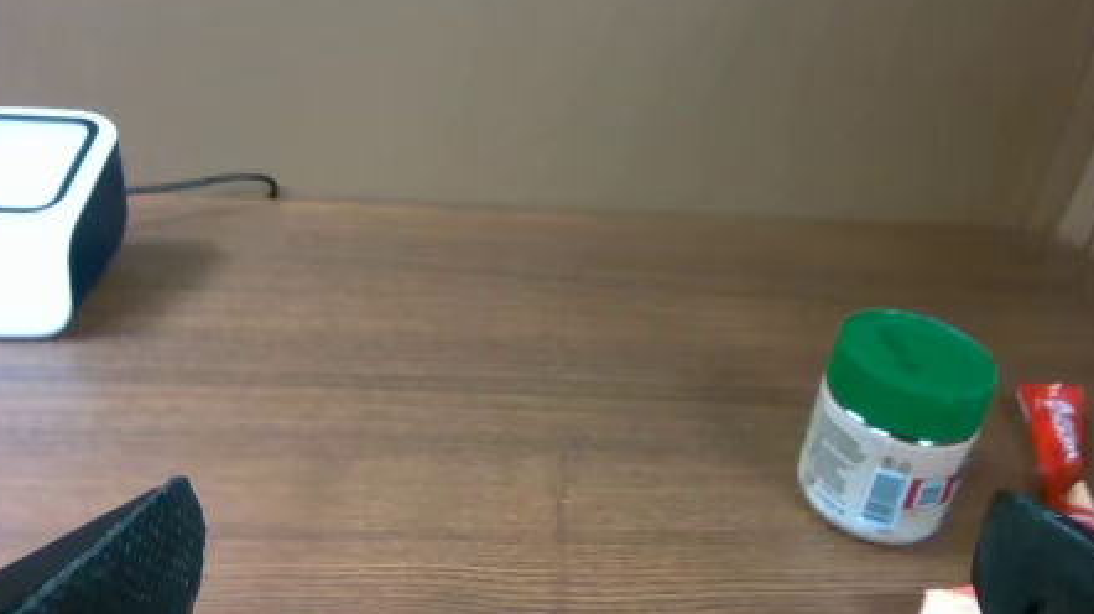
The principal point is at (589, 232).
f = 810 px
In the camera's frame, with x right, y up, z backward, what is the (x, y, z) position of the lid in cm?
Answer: (13.3, -5.9, -33.1)
